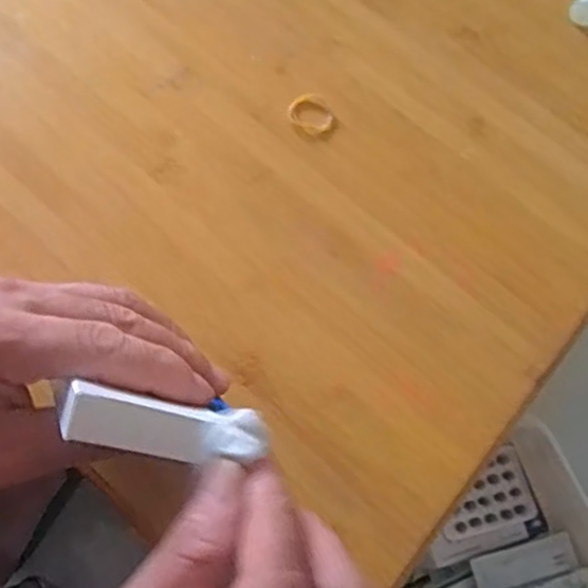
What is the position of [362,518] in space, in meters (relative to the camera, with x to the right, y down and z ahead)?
(0.033, 0.113, 0.361)

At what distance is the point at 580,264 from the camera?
0.43m

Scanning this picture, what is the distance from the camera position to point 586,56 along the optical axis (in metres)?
0.49

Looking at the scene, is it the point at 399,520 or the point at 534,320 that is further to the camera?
the point at 534,320

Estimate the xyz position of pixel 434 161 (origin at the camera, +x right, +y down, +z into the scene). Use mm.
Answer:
(88, -86, 443)

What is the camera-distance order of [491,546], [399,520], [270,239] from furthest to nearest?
[491,546]
[270,239]
[399,520]

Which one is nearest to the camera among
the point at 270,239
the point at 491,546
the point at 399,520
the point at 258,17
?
the point at 399,520

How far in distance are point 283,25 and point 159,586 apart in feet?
1.20

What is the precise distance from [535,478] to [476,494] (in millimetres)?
50

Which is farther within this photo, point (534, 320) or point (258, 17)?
point (258, 17)

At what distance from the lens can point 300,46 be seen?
45.5cm

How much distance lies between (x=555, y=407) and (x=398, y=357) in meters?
0.83

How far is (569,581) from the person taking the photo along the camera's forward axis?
21.87 inches

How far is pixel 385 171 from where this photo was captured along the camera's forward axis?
1.425ft

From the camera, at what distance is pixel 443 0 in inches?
19.41

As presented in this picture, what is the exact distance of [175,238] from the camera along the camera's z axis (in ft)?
1.29

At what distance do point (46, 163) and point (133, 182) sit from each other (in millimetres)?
55

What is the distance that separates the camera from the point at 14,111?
41.0 cm

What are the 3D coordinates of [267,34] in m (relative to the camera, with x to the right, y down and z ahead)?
(-0.020, -0.179, 0.454)

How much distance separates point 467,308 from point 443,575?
25.7cm

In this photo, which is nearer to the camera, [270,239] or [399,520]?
[399,520]

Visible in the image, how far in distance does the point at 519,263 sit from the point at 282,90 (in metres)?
0.18

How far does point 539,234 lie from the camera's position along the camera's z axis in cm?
43.7
